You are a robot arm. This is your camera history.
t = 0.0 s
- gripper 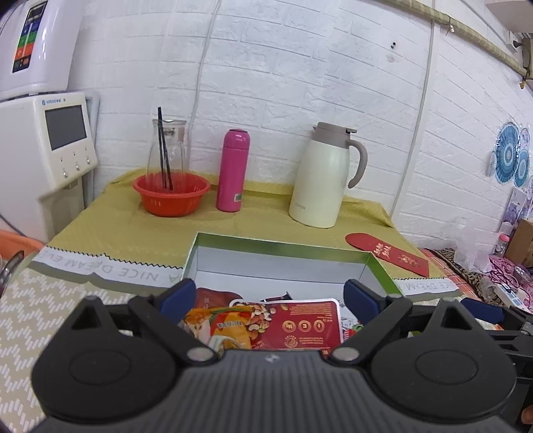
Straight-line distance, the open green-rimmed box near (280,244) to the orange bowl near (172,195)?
10.1 inches
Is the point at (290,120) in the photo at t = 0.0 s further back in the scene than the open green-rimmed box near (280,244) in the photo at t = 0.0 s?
yes
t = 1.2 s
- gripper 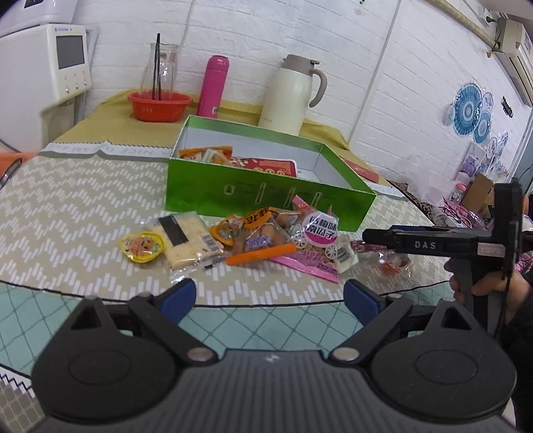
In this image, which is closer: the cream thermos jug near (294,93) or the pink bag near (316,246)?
the pink bag
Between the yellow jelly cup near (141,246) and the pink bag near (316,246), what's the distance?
7.0 inches
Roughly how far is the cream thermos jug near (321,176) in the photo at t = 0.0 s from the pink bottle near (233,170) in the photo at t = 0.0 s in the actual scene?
8.4 inches
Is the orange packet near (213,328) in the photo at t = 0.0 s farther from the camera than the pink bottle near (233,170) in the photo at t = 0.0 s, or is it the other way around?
the pink bottle
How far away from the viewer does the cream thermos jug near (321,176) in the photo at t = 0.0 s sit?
23.1 inches
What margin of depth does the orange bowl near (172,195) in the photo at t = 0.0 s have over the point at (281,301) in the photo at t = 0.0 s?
7.4 inches
